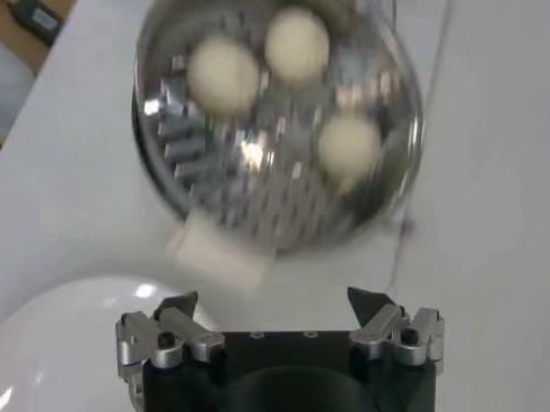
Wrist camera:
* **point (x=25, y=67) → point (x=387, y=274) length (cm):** 100.4
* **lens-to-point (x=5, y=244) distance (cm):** 42.5
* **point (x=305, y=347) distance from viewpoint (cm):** 15.5
